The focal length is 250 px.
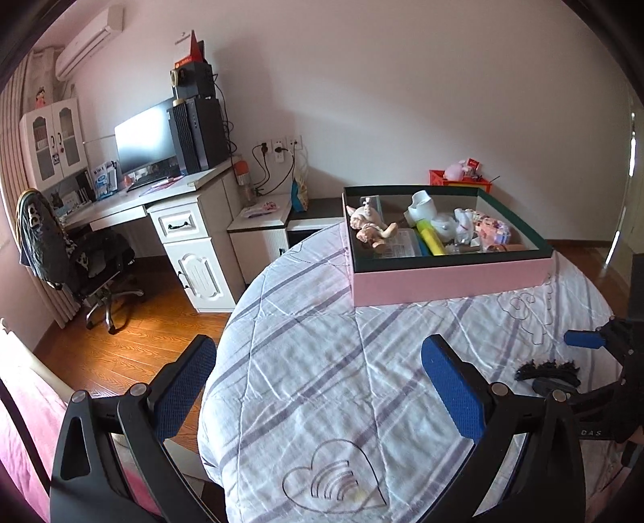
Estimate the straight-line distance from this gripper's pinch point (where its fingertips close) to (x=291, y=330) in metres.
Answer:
0.113

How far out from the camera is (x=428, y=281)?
0.779 ft

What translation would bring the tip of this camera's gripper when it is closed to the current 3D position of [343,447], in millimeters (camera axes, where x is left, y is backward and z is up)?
(-19, -8, -93)

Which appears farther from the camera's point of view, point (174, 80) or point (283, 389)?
point (174, 80)

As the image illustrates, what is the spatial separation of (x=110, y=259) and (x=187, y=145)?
2.901 feet

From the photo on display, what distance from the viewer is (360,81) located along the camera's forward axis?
3.308 ft

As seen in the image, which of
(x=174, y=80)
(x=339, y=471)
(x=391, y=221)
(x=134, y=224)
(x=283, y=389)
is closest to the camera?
(x=339, y=471)

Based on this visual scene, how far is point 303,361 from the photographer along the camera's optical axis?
20.7cm

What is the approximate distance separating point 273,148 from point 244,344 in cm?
125.5

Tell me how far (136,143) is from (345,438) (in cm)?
166.9

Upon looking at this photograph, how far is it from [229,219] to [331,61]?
98.0 centimetres

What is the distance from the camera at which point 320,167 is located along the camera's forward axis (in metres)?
1.296

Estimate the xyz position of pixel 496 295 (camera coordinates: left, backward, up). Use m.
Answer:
(-0.215, -0.238, -0.037)

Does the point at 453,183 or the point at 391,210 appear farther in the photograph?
the point at 453,183

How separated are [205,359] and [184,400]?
22 millimetres

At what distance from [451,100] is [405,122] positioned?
0.327m

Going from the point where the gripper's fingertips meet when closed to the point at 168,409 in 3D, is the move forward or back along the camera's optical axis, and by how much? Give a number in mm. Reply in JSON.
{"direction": "back", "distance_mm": 69}

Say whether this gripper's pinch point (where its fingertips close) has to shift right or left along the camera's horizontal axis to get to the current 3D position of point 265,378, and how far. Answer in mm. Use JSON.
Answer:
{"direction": "left", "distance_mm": 44}

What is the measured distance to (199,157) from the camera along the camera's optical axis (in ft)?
3.208

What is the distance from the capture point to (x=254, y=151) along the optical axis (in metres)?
1.242

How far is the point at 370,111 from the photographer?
43.28 inches

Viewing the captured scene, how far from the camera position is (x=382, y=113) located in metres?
1.096

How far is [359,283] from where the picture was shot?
243mm

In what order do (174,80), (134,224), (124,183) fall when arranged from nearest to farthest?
(174,80) < (124,183) < (134,224)

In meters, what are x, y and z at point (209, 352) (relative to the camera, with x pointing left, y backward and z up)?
(0.047, -0.097, -0.038)

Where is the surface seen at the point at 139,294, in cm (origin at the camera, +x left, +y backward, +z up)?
(121.8, -137.6, -20.0)

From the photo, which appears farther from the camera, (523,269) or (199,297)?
(199,297)
